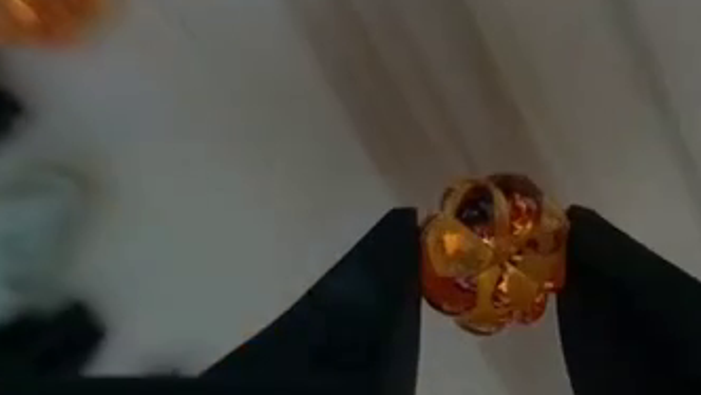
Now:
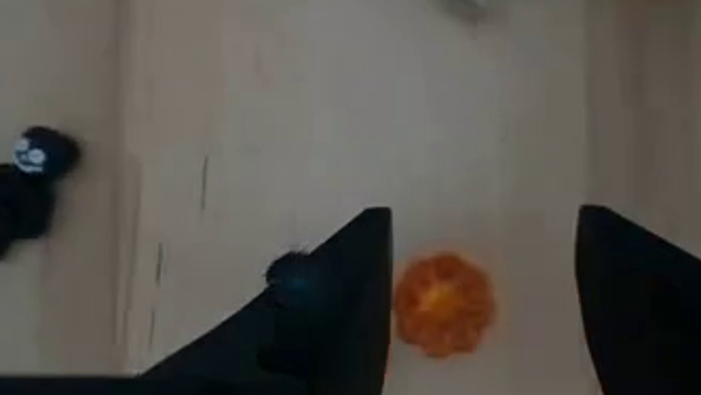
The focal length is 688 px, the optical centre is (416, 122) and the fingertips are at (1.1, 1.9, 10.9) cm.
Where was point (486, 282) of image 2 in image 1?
out of view
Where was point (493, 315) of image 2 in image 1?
[96, 1]
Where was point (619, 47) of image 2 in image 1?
out of view
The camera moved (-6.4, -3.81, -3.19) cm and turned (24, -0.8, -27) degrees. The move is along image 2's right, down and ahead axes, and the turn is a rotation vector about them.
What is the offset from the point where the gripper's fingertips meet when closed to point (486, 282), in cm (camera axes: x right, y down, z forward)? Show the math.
In image 1: out of view, so can't triangulate
Estimated depth ≈ 15.8 cm
Right of the camera = (x - centre x) × depth / focal length = (486 - 416) × 15.8 / 688 = 1.6 cm
Down from the camera = (y - centre y) × depth / focal length = (282 - 122) × 15.8 / 688 = 3.7 cm
From the fingertips = (right, down, depth) - fingertips = (1.6, 3.7, 15.8) - (1.1, 1.9, 10.9) = (0.5, 1.8, 4.9) cm
Would the fingertips close on that exact spot? no
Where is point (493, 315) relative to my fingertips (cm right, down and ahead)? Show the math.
In image 1: (96, 1)
Lens distortion: small
Without the rotation = (96, 1) rotated by (-24, 0.8, 27) degrees = (137, 155)
Shift in x = 137 - 493 = -356 px
Pixels from centre = 137 - 416 = -279 px
Depth = (focal length × move right - pixels from centre × move ahead) / shift = (688 × (-6.4) - (-279) × (-3.19)) / (-356) = (-4403.2 - 890.01) / (-356) = -5293.21 / (-356) = 14.9 cm
Right of the camera = (x - centre x) × depth / focal length = (493 - 416) × 14.9 / 688 = 1.7 cm
Down from the camera = (y - centre y) × depth / focal length = (315 - 122) × 14.9 / 688 = 4.2 cm
From the fingertips = (right, down, depth) - fingertips = (1.7, 4.2, 14.9) - (1.1, 1.9, 10.9) = (0.6, 2.3, 4.0) cm
Would the fingertips close on that exact spot? no
